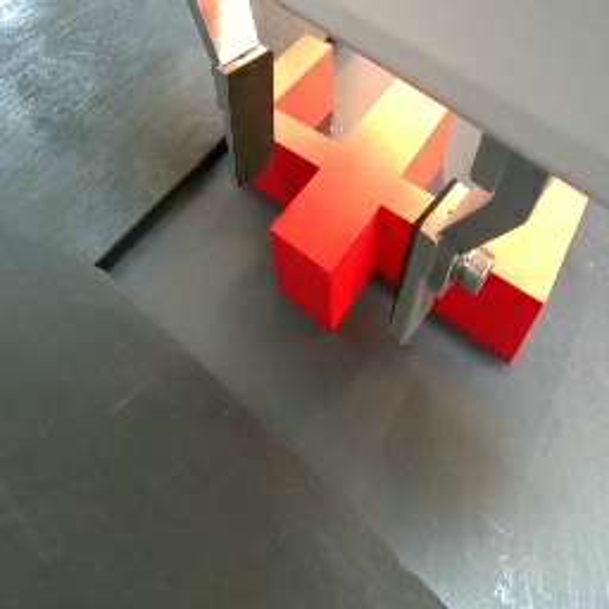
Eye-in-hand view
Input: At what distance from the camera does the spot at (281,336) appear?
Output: Roughly 15.9 centimetres.
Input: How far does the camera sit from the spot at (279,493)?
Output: The camera is 10.8 centimetres from the spot at (279,493).
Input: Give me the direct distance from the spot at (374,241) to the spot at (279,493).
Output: Close to 8.7 centimetres.
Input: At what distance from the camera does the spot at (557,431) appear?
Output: I'd say 13.1 centimetres.
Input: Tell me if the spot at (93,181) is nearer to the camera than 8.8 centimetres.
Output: Nope
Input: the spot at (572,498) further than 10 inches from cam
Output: Nope
